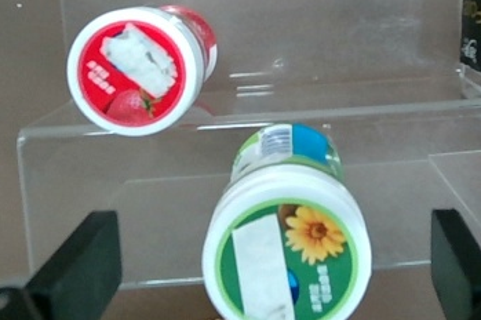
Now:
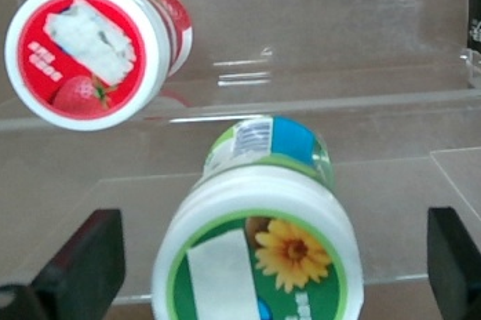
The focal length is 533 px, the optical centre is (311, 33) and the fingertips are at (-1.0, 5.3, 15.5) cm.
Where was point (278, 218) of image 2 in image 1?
[304, 205]
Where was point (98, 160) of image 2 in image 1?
[139, 161]
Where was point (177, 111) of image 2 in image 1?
[204, 119]
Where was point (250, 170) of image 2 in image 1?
[278, 168]
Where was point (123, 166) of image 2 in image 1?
[160, 166]
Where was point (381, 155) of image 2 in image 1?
[384, 157]
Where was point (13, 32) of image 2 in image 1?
[74, 52]
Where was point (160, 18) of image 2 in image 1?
[195, 39]
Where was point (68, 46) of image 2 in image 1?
[120, 64]
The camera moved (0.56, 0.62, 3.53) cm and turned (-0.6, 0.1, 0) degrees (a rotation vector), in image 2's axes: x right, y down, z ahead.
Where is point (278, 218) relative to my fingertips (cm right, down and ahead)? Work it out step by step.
Match in image 1: (304, 205)
Lens distortion: small
Without the rotation = (304, 205) rotated by (0.6, -0.1, 0) degrees = (303, 199)
Shift in x = 303 − 278 = 25 px
Pixels from centre = 303 − 311 = -8 px
Depth = (focal length × move right − pixels from centre × move ahead) ÷ shift = (533 × 0.56 − (-8) × 3.53) ÷ 25 = (298.48 − (-28.24)) ÷ 25 = 326.72 ÷ 25 = 13.1 cm
Right of the camera = (x − centre x) × depth ÷ focal length = (278 − 311) × 13.1 ÷ 533 = -0.8 cm
Down from the camera = (y − centre y) × depth ÷ focal length = (218 − 33) × 13.1 ÷ 533 = 4.5 cm
From the fingertips = (right, down, depth) − fingertips = (-0.8, 4.5, 13.1) − (-1.0, 5.3, 15.5) = (0.2, -0.8, -2.4) cm
Between the fingers? maybe
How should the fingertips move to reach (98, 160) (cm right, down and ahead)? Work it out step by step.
Match in image 1: (139, 161)
Lens distortion: small
Without the rotation = (139, 161) rotated by (0.6, -0.1, 0) degrees = (138, 155)
Shift in x = 138 − 98 = 40 px
Pixels from centre = 138 − 311 = -173 px
Depth = (focal length × move right − pixels from centre × move ahead) ÷ shift = (533 × 0.56 − (-173) × 3.53) ÷ 40 = (298.48 − (-610.69)) ÷ 40 = 909.17 ÷ 40 = 22.7 cm
Right of the camera = (x − centre x) × depth ÷ focal length = (98 − 311) × 22.7 ÷ 533 = -9.1 cm
Down from the camera = (y − centre y) × depth ÷ focal length = (160 − 33) × 22.7 ÷ 533 = 5.4 cm
From the fingertips = (right, down, depth) − fingertips = (-9.1, 5.4, 22.7) − (-1.0, 5.3, 15.5) = (-8.1, 0.1, 7.2) cm
Between the fingers? no
